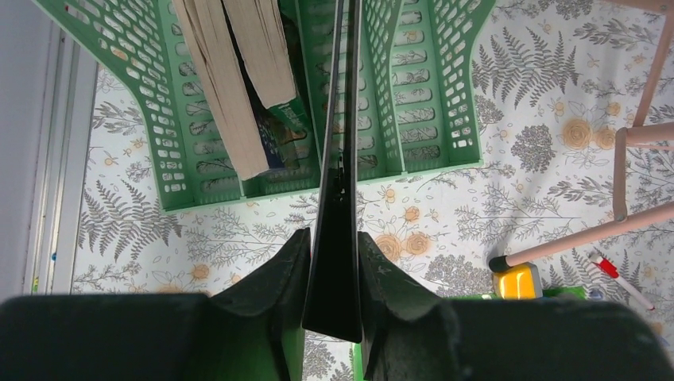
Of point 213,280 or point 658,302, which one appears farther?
point 658,302

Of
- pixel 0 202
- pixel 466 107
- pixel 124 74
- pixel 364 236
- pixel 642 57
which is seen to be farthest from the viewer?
pixel 642 57

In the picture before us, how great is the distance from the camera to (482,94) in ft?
1.406

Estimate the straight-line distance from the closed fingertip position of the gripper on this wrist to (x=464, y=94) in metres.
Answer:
0.271

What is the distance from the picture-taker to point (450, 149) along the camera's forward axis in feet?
1.365

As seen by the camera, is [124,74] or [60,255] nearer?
[124,74]

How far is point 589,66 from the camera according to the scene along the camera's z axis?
1.421ft

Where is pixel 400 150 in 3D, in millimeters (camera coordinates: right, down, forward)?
(61, -43, 337)

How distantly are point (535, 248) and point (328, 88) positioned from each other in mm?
305

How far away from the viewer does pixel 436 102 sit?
1.376 feet

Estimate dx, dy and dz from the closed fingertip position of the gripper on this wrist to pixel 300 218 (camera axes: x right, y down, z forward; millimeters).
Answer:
(-45, 12, 278)

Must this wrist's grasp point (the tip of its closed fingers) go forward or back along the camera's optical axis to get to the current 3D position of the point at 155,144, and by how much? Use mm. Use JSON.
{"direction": "forward", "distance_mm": 186}

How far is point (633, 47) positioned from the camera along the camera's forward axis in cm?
43.5

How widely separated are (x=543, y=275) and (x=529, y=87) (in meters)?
0.246

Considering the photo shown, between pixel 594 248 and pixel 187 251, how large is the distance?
20.84 inches

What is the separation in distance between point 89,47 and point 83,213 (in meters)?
0.244

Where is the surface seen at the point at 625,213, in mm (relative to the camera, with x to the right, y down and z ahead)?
(270, 18, 318)

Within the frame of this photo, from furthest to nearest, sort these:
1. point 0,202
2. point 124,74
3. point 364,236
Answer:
point 0,202, point 124,74, point 364,236

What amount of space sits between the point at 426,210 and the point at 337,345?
209 millimetres

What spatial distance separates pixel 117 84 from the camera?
1.330 feet

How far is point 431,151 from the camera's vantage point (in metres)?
0.428

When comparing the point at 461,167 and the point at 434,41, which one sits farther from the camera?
the point at 434,41

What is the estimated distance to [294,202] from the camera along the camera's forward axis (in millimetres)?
425

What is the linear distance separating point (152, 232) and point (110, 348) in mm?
443

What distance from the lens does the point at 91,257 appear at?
1.371 ft

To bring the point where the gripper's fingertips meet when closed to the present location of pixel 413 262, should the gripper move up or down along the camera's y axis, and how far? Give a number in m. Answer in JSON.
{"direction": "down", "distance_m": 0.069}

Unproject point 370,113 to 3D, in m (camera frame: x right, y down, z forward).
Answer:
(0.039, -0.098, 0.418)
